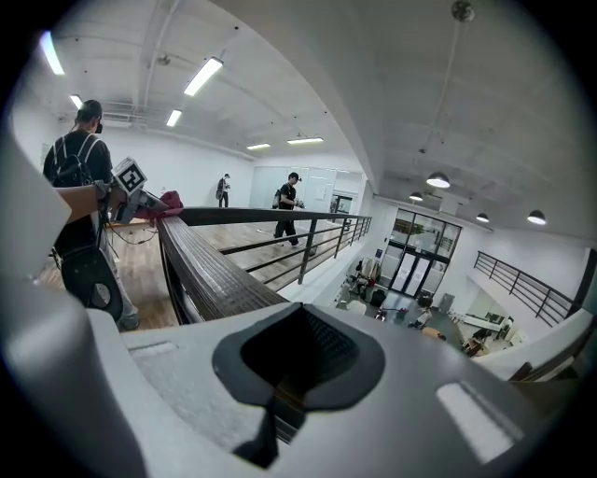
Distance of pixel (x=291, y=150) from the lens?
Answer: 520 cm
Distance of pixel (x=314, y=155) from the lens?
Answer: 478 cm
Distance of pixel (x=265, y=181) from the lens?
Answer: 594 cm
Distance of pixel (x=350, y=183) from the lens?
Answer: 632 cm
Distance of pixel (x=410, y=186) from the lens?
Answer: 532 cm
Distance of pixel (x=252, y=192) from the lens?
Answer: 638 cm
From where this photo was taken, how far away is pixel (x=403, y=317)?
Answer: 470 cm
How distant is pixel (x=403, y=317) from pixel (x=350, y=183)?
Answer: 649 cm
